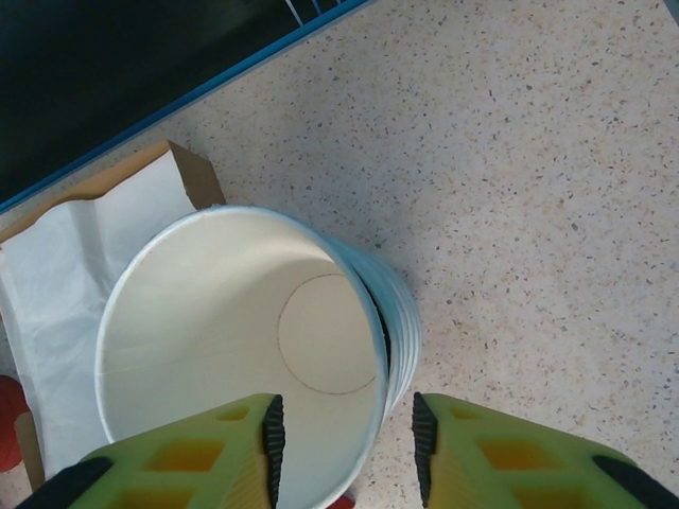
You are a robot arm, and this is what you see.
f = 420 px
Give me the depth of pixel [421, 239]. Measure in inches. Round it.
It's 12 inches away.
Distance of pixel [631, 134] from camera < 7 inches? Write 1 for yes and 0 for no.
0
Pixel [156, 420] and pixel [550, 33]: how much farther off is the second one? Measure in inches. Round it.
Close to 6 inches.
From this vantage point, how far off is pixel [36, 174]? Measure in inches. Round it.
About 16 inches from the camera.
Find the depth of pixel [641, 73]. Measure in inches. Round it.
I'd estimate 11 inches.
Give an estimate of the distance between pixel [372, 220] and pixel [631, 134]. Measure in inches. Round it.
The distance is about 7 inches.
depth of pixel [372, 220]
Measure in inches. Round it.
That's 13 inches.
